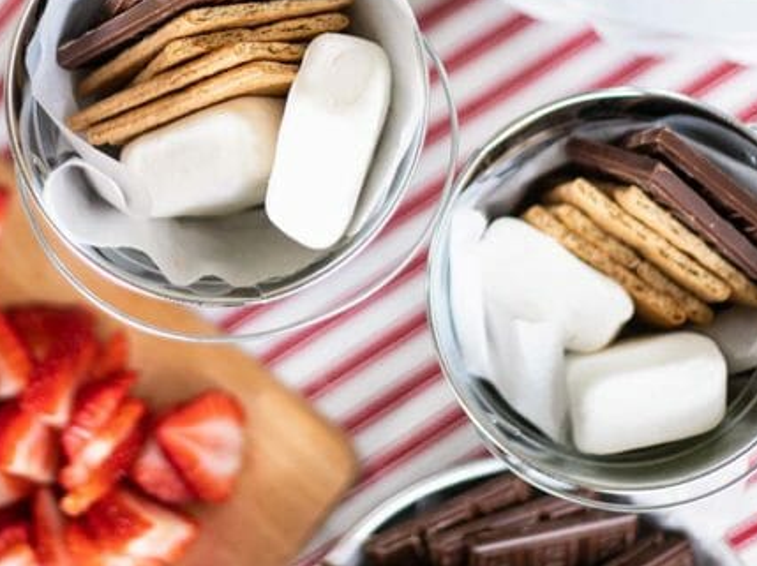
The distance between the lens and the white marshmallow at x=329, y=138 is 0.535m.
Pixel x=147, y=25 is at a depth of 0.542m.
From where the picture was taken, pixel x=136, y=496 is about 0.611m away.
